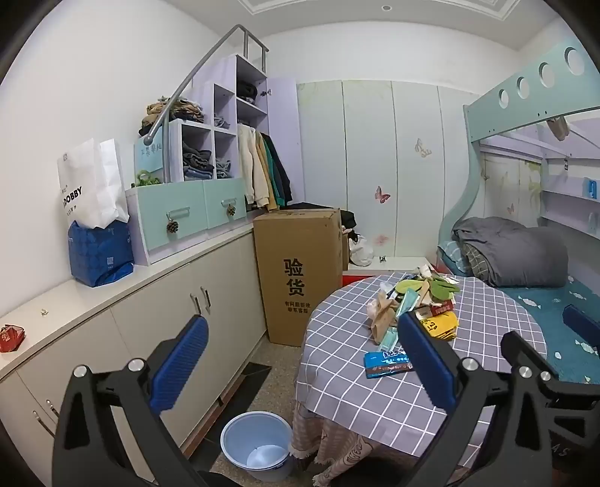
(1) The spot at column 444, row 286 is how far from the camera?
(A) 40 centimetres
(B) 23 centimetres
Solution: A
(2) Does the spot at column 484, row 248 or the spot at column 245, row 70 sit farther from the camera?
(A) the spot at column 245, row 70
(B) the spot at column 484, row 248
Solution: A
(3) I want to know how far the spot at column 405, row 238 is from the camera.
(A) 171 centimetres
(B) 85 centimetres
Solution: A
(4) How far away does the spot at column 321, row 361 sit from the point where this was shot?
(A) 36 centimetres
(B) 71 centimetres
(C) 19 centimetres
Solution: A
(5) Compare the spot at column 383, row 325 with the spot at column 116, row 257: which one is closer to the camera?
(A) the spot at column 116, row 257
(B) the spot at column 383, row 325
Solution: B
(6) how far is the spot at column 405, row 238 from the spot at column 444, row 286 in real life
(A) 250 centimetres
(B) 143 centimetres
Solution: B
(7) The spot at column 116, row 257 and the spot at column 245, row 70: distance?
(A) 77 centimetres
(B) 154 centimetres
(C) 306 centimetres
Solution: B
